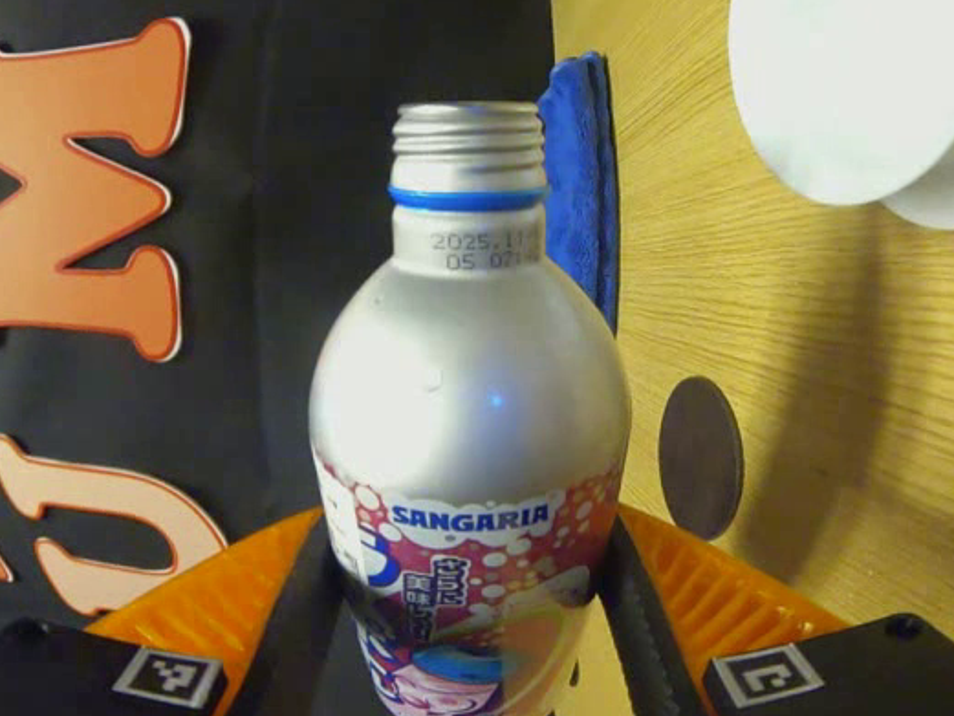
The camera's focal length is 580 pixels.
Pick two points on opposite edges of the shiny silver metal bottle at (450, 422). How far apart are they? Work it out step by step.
Real span ≈ 5.7 cm
Endpoints: (310, 422), (628, 422)
Apparent span = 628 - 310 = 318 px
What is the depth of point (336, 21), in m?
0.53
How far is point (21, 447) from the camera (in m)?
0.50
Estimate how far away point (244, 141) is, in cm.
50.8
